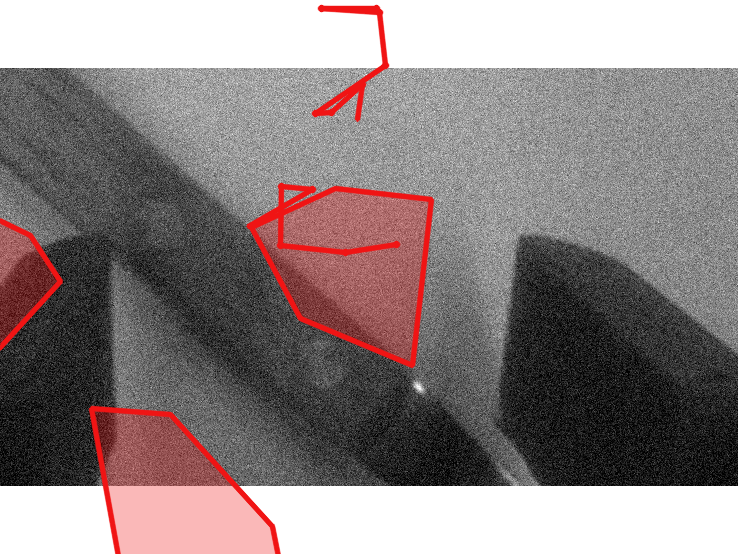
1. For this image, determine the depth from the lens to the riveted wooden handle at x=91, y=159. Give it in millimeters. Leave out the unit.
104
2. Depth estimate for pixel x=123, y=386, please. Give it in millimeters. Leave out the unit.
115
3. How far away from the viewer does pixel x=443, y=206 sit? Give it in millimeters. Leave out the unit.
123
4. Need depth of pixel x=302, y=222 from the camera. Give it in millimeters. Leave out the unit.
120
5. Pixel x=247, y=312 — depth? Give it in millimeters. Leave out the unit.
106
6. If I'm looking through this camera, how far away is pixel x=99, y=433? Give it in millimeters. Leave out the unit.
85
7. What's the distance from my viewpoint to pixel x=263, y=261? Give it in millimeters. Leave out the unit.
107
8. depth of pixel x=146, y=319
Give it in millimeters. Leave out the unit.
116
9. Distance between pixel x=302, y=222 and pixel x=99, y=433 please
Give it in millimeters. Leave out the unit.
46
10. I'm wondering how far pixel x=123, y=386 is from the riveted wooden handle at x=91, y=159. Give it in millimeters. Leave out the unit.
32
